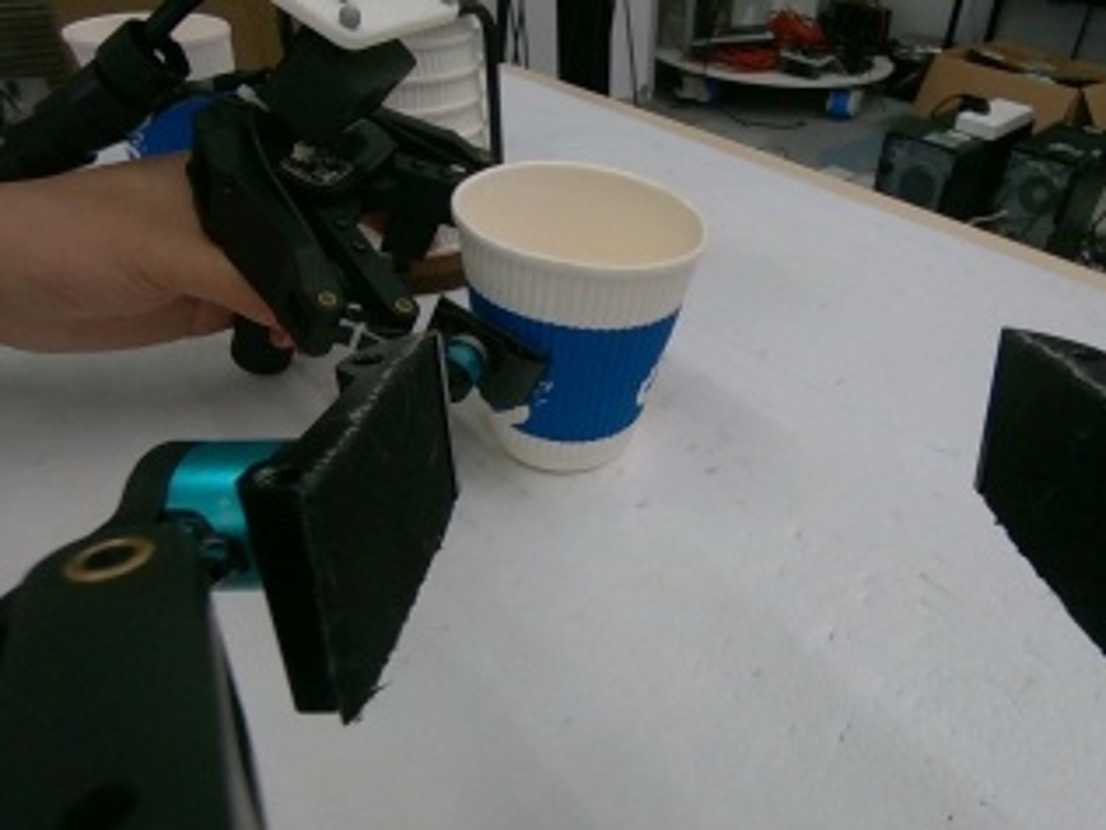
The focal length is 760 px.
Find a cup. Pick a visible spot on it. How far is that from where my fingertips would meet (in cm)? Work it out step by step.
Where the fingertips would meet: at (718, 463), depth ≈ 11.2 cm
Cup: at (582, 239), depth ≈ 28.2 cm
Forward = object depth - fingertip depth = 28.2 - 11.2 = 17.0 cm
Right of the fingertips ≈ -3.7 cm
Down from the fingertips ≈ -7.3 cm
Straight-line distance = √(forward² + right² + down²) = √(17.0² + (-3.7)² + (-7.3)²) = 18.9 cm
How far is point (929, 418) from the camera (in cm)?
32.4
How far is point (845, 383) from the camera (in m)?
0.341
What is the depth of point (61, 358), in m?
0.326
